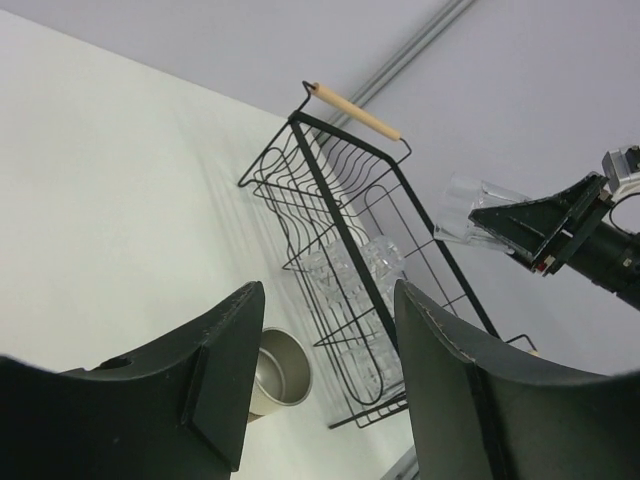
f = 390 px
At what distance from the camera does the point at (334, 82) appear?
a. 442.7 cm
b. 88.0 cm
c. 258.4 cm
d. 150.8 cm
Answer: b
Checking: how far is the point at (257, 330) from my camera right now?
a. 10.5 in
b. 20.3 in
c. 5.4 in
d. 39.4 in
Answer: c
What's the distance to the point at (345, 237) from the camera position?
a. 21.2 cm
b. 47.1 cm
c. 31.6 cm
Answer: b
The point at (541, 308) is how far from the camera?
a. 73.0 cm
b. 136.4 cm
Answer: a
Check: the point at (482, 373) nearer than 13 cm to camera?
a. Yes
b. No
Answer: a
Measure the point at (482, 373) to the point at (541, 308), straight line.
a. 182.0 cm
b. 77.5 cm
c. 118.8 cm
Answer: b
